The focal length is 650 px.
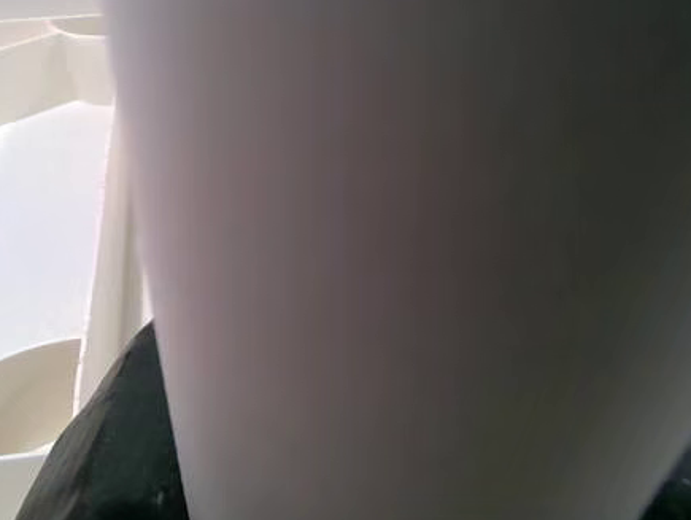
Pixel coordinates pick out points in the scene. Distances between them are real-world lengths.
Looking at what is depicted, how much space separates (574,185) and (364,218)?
0.049 feet

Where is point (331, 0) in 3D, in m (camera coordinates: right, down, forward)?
(-0.001, -0.017, 0.042)

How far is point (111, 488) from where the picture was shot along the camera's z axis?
0.057 m

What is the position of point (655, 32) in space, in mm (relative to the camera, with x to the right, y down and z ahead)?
(20, -15, 42)

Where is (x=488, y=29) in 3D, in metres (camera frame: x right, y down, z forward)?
(0.009, -0.015, 0.042)

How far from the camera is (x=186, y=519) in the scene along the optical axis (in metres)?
0.061

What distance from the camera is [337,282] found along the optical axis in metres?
0.051

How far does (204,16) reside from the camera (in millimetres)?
44

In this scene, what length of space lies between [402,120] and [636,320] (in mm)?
25

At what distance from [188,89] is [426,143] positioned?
0.018 metres

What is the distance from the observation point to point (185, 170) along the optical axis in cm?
5.1

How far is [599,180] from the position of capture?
0.154 feet

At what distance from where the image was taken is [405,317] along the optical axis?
0.169ft

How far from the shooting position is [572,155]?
0.046 m

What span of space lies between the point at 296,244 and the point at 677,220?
0.028m

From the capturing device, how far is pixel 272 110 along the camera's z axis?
4.6 cm
